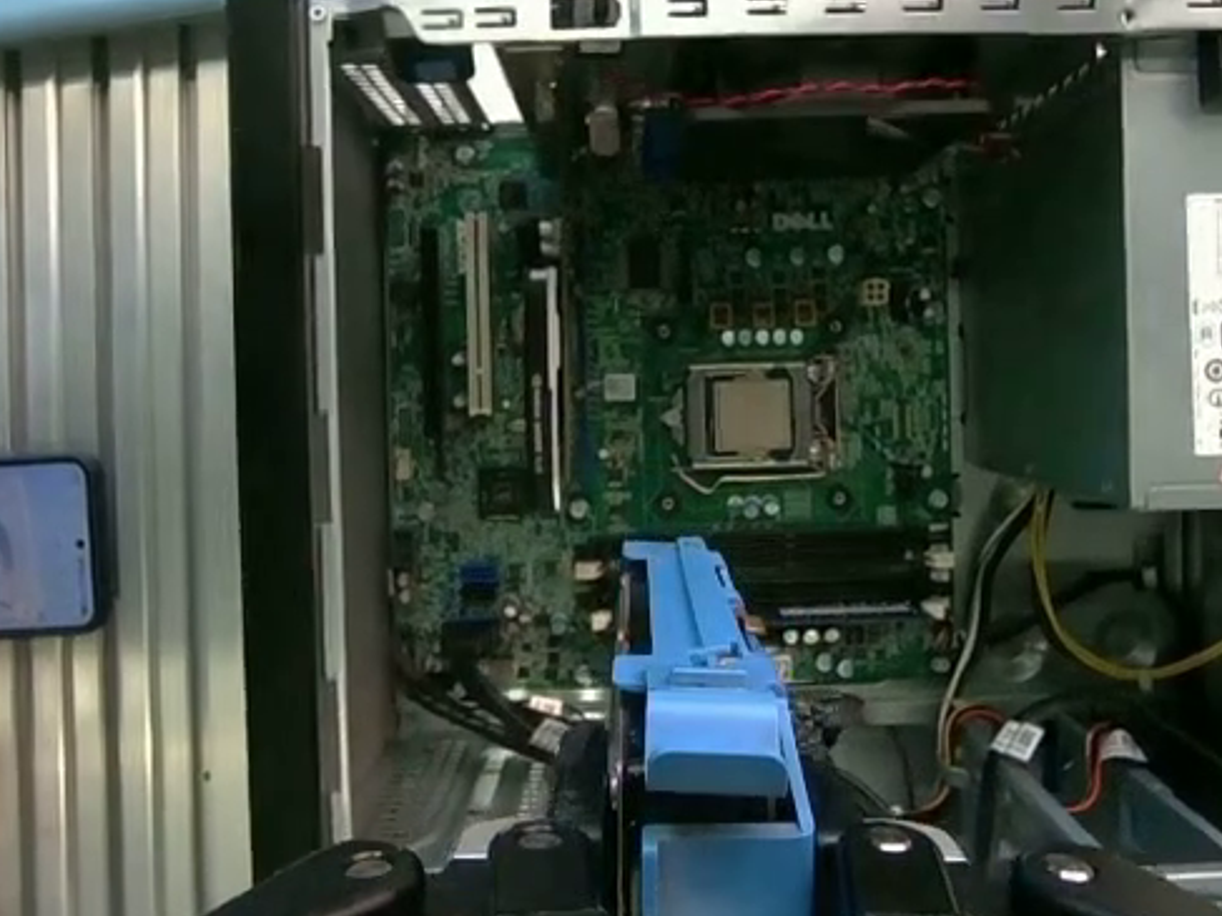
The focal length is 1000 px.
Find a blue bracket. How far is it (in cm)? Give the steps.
Pixel: (726, 884)
Edges: (645, 764), (794, 748)
Apparent size = √((794 - 645)² + (764 - 748)²) = 150 px
Physical size ≈ 1.9 cm
Distance = focal length · physical size / apparent size = 1000 · 1.9 / 150 = 12.7 cm
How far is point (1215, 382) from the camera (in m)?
0.293
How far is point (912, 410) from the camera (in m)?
0.435
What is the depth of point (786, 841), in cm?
11.7
